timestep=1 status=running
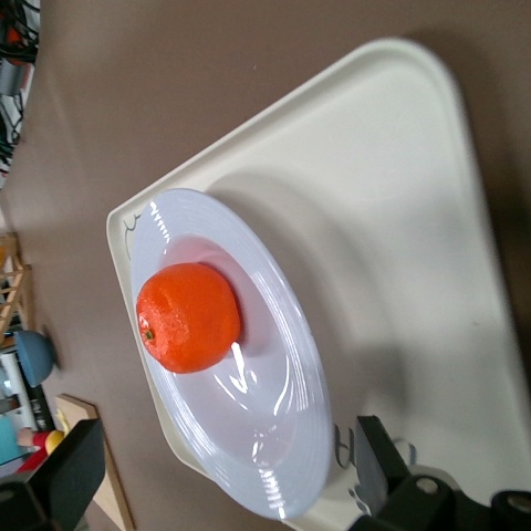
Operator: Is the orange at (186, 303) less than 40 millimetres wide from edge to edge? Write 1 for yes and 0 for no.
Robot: 0
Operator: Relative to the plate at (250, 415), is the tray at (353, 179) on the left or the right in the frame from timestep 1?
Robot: right
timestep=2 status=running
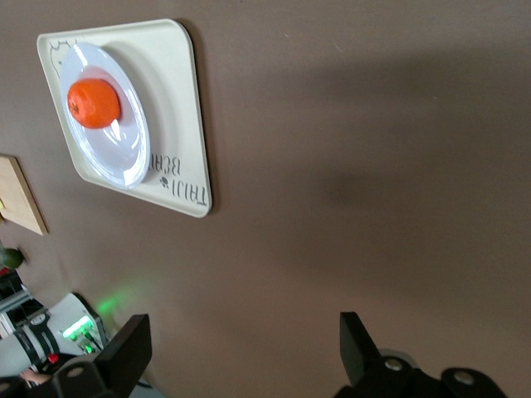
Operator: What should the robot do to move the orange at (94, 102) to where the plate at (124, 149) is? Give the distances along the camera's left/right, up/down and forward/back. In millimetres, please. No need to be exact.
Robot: 7 millimetres to the right, 55 millimetres down and 86 millimetres forward
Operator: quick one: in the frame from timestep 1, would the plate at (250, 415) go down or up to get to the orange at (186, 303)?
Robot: up
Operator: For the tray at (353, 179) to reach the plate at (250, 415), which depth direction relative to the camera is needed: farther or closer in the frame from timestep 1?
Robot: farther
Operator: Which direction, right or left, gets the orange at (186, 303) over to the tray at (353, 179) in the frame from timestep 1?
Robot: right
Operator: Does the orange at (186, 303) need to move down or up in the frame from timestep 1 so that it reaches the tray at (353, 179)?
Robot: up
